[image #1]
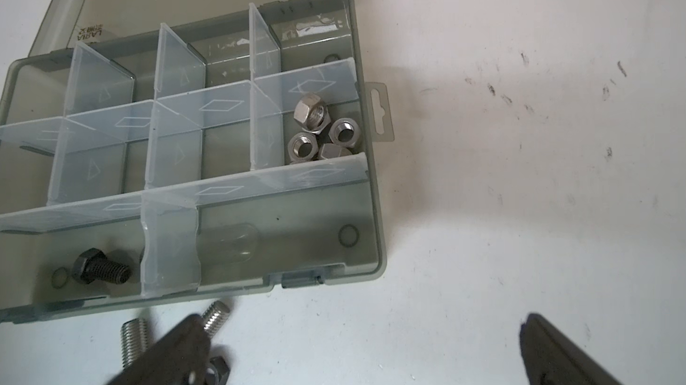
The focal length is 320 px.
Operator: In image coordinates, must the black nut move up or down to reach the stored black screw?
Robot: up
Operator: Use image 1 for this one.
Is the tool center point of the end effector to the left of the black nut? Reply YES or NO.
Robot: NO
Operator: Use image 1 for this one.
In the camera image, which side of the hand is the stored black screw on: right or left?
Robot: left
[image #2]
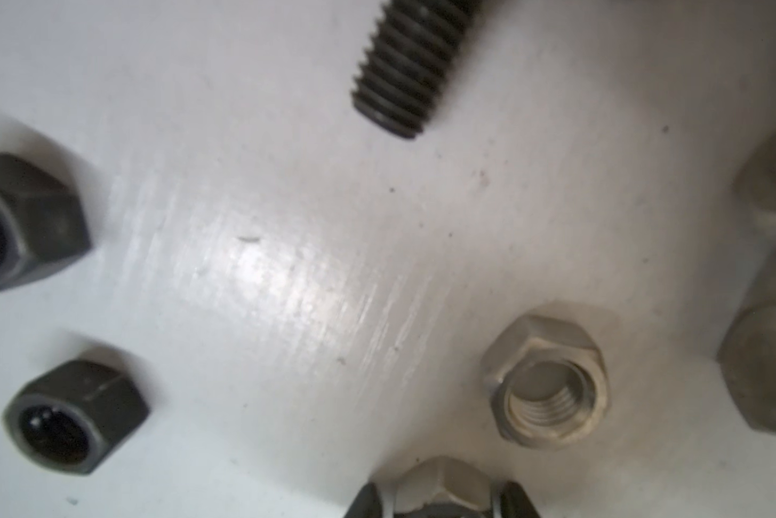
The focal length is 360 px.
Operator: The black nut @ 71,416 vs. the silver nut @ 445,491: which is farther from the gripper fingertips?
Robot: the black nut
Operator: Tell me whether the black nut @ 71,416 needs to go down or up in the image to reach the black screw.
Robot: up
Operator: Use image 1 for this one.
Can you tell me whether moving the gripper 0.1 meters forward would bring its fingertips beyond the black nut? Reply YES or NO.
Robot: YES
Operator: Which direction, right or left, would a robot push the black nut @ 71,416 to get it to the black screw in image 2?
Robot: right
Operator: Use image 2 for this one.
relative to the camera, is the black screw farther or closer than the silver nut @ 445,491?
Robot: closer
